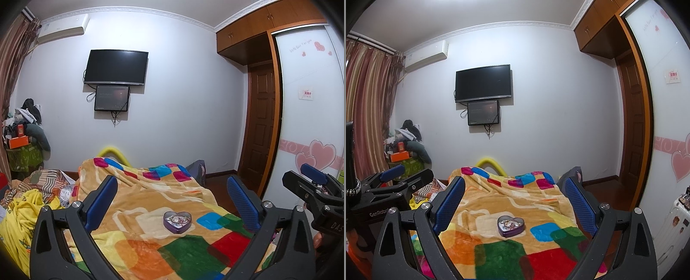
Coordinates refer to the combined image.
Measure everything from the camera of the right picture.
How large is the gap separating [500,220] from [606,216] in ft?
1.516

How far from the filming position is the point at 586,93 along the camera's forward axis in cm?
154.7

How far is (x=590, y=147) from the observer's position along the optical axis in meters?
1.656

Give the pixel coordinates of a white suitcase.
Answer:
(672,217)

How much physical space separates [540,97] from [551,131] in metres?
0.453

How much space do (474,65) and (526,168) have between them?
5.045ft

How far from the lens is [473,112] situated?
153.2cm

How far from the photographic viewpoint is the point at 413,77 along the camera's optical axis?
152.0 centimetres

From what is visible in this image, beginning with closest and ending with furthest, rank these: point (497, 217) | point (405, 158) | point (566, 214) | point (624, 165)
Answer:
point (497, 217) → point (566, 214) → point (405, 158) → point (624, 165)

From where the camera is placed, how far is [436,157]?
1693mm

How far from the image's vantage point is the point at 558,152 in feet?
5.471

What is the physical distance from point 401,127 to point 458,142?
3.863ft

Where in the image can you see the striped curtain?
[367,103]

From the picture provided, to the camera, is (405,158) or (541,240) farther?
(405,158)

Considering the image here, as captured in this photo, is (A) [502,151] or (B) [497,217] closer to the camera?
(B) [497,217]

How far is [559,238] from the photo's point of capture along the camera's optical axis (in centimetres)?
34.1

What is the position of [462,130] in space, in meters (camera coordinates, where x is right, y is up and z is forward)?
(-0.665, 0.153, 1.641)

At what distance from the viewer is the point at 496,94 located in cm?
150.4

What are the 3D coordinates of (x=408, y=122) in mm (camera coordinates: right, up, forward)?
(-1622, 316, 1551)
